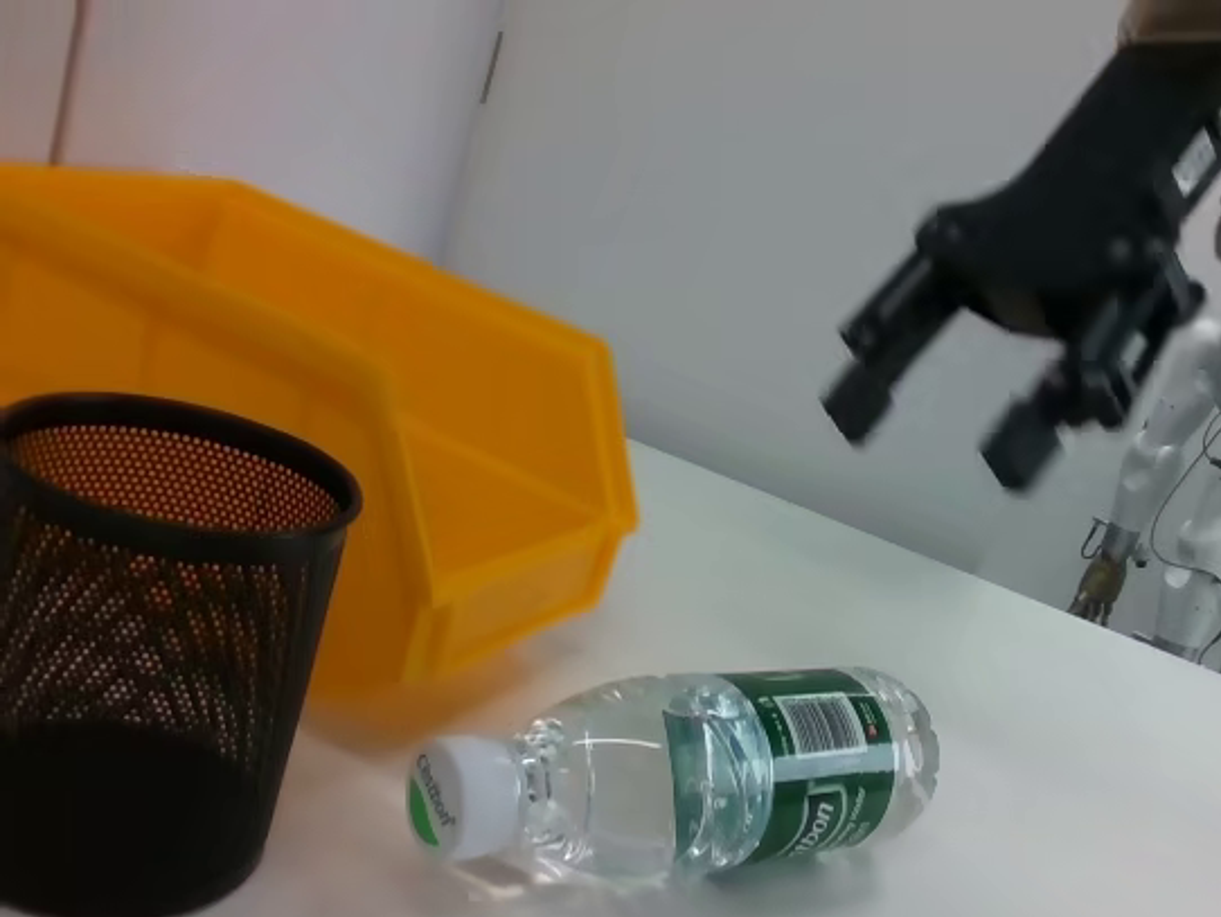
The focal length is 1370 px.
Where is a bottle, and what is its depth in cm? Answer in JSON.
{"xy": [654, 776], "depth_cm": 38.3}
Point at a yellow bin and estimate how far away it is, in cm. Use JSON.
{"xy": [203, 291], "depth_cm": 40.6}
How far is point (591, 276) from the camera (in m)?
0.864
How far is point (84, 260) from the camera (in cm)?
42.2
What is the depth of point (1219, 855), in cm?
56.3
